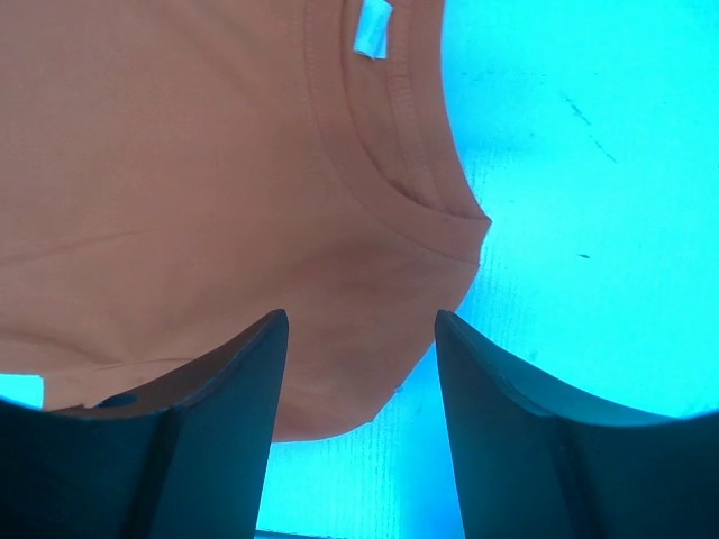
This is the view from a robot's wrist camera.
nearest to cam (the white tag at pixel [371, 28]|the spot at [199, 438]): The spot at [199, 438].
depth at the spot at [435, 234]: 0.224 metres.
distance between the white tag at pixel [371, 28] and the spot at [149, 176]: 0.138 metres.
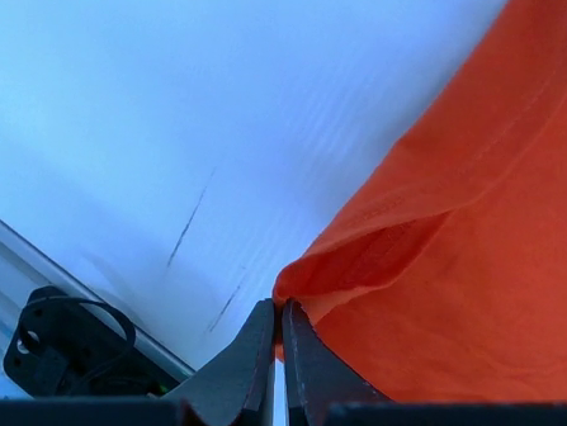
nearest to cam (the spot at [62, 151]|the orange cloth at pixel [510, 222]): The orange cloth at pixel [510, 222].
depth at the spot at [502, 382]: 0.219 metres.
distance between the spot at [461, 104] and the orange cloth at pixel [510, 222]: 0.054 metres.
